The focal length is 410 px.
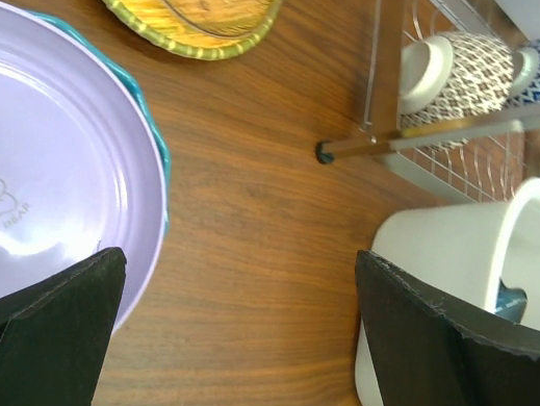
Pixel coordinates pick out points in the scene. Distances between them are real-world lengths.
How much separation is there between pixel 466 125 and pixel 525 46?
1.147 ft

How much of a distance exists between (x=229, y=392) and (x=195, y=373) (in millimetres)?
39

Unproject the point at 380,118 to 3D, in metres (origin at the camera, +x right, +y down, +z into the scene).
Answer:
(0.100, -0.077, 0.369)

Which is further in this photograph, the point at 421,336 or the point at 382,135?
the point at 382,135

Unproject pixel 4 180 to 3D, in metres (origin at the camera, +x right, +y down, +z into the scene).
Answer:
(-0.143, -0.012, 0.214)

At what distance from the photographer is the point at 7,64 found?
0.213 meters

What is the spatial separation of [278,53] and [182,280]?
217 millimetres

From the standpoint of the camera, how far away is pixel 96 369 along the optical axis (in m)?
0.121

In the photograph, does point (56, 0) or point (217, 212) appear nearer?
point (56, 0)

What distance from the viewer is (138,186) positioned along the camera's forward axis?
0.847ft

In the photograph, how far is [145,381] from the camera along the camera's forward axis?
28.3cm

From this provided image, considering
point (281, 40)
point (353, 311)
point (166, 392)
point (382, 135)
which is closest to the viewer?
point (166, 392)

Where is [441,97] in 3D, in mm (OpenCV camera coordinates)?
(146, -90, 343)

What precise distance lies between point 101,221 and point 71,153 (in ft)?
0.146

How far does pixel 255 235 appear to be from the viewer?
0.347 m

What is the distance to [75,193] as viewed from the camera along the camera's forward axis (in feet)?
0.782

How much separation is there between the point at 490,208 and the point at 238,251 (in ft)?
0.722

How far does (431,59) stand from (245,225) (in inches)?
8.30

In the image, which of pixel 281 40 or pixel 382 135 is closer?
pixel 382 135

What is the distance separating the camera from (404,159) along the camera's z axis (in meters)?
0.366

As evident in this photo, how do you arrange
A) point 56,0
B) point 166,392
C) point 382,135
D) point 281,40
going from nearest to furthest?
point 56,0, point 166,392, point 382,135, point 281,40

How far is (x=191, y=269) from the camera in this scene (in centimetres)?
30.8

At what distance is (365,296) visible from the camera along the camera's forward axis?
135 mm
